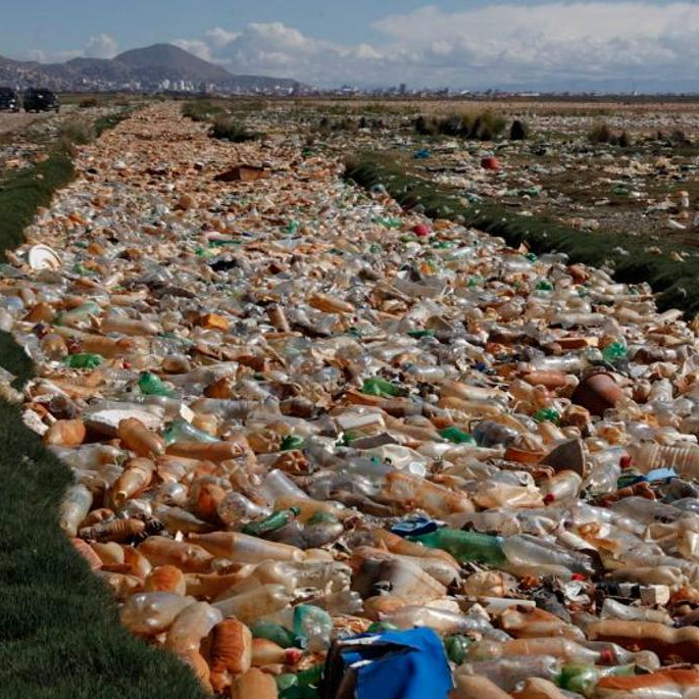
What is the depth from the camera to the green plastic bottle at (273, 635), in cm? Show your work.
Edge pixels: (251, 625), (297, 642)
True size parallel to the image plane: about 19.2 cm
Size in pixels = sqrt((297 - 251)^2 + (642 - 625)^2) = 49 px
Focal length: about 1050 px
Depth = focal length * true size / size in pixels = 1050 * 19.2 / 49 = 411.4 cm
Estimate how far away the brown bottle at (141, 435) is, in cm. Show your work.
Edge pixels: (118, 426), (164, 453)
True size parallel to the image plane: about 32.4 cm
Size in pixels = sqrt((164 - 118)^2 + (453 - 426)^2) = 53 px
Depth = focal length * true size / size in pixels = 1050 * 32.4 / 53 = 641.9 cm
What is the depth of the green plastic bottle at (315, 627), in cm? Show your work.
Edge pixels: (312, 604), (312, 651)
True size parallel to the image plane: about 18.2 cm
Size in pixels = 651 - 604 = 47 px
Depth = focal length * true size / size in pixels = 1050 * 18.2 / 47 = 406.6 cm
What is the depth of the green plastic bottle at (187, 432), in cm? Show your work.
Edge pixels: (164, 438), (216, 437)
True size parallel to the image plane: about 32.0 cm
Size in pixels = sqrt((216 - 164)^2 + (438 - 437)^2) = 52 px
Depth = focal length * true size / size in pixels = 1050 * 32.0 / 52 = 646.2 cm
